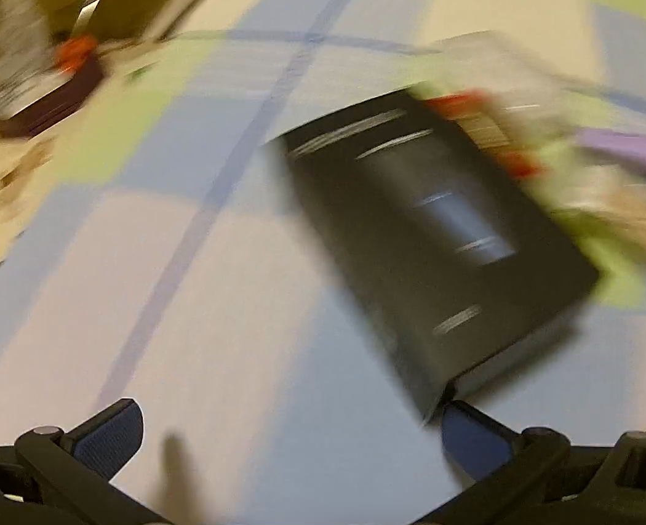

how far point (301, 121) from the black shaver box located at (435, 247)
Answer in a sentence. The distance from point (301, 121) to the black shaver box located at (435, 247) is 5.6 inches.
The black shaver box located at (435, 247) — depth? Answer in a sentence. The photo places the black shaver box located at (435, 247) at a depth of 6.1 inches.
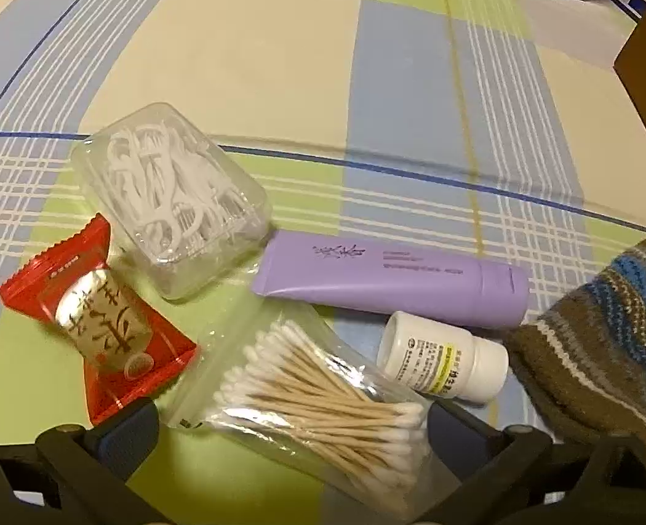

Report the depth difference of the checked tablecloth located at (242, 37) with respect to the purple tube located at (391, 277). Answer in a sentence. The depth of the checked tablecloth located at (242, 37) exceeds that of the purple tube located at (391, 277) by 3.5 inches.
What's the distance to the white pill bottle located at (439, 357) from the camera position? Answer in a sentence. The camera is separated from the white pill bottle located at (439, 357) by 6.1 inches.
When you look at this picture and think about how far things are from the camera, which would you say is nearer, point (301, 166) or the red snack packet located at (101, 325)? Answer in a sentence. Looking at point (301, 166) and the red snack packet located at (101, 325), the camera sits closer to the red snack packet located at (101, 325).
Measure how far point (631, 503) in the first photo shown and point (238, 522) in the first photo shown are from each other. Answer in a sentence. The real-world distance between point (631, 503) in the first photo shown and point (238, 522) in the first photo shown is approximately 5.4 inches.
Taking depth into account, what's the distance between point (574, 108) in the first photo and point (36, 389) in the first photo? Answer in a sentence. Going straight from point (574, 108) in the first photo to point (36, 389) in the first photo covers 13.8 inches.
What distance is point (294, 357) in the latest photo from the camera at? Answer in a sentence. From the lens, point (294, 357) in the latest photo is about 6.2 inches away.
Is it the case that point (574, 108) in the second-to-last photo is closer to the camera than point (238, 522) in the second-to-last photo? nope
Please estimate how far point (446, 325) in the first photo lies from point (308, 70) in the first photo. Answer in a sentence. The 3D distance between point (446, 325) in the first photo and point (308, 70) in the first photo comes to 8.6 inches.
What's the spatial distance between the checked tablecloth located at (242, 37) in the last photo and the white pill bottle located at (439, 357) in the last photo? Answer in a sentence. A string stretched from the checked tablecloth located at (242, 37) in the last photo to the white pill bottle located at (439, 357) in the last photo would measure 8.9 inches.
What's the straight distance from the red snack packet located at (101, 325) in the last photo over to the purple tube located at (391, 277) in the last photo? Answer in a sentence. As the crow flies, the red snack packet located at (101, 325) in the last photo to the purple tube located at (391, 277) in the last photo is 4.3 inches.
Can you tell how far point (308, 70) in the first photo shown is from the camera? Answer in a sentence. The camera is separated from point (308, 70) in the first photo shown by 11.6 inches.
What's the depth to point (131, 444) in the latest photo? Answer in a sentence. The range from the camera to point (131, 444) in the latest photo is 4.1 inches.
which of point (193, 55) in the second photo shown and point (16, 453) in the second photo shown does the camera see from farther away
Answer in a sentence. Seen from the camera, of point (193, 55) in the second photo shown and point (16, 453) in the second photo shown the further one is point (193, 55) in the second photo shown.
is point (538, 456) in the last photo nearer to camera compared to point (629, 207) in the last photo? yep
